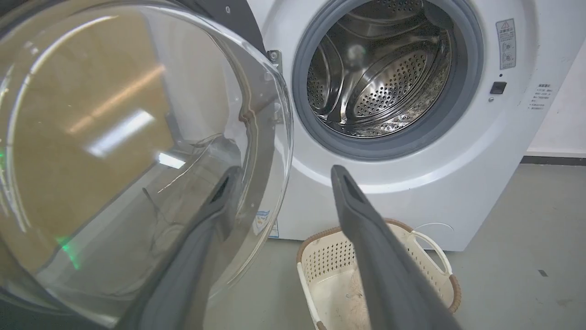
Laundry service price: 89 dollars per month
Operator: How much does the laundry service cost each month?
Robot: The laundry service costs 89 dollars per month.
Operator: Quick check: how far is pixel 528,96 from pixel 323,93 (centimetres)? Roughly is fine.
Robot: 56 centimetres
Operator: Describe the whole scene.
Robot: A white front-loading washing machine stands with its clear round door swung open, showing the metal drum inside. A cream basket with a brownish rim sits on the gray floor in front of it. Two dark gripper fingers reach in from the bottom of the view.
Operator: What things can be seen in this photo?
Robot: A front-loading washing machine with its door open, a pale basket, a gray floor and two dark gripper fingers are in view.
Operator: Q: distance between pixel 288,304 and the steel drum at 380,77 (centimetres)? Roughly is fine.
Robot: 75 centimetres
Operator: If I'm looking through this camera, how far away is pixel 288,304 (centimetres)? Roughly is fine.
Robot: 57 centimetres
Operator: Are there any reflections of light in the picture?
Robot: Yes, bright streaks of light are reflected on the clear washer door.
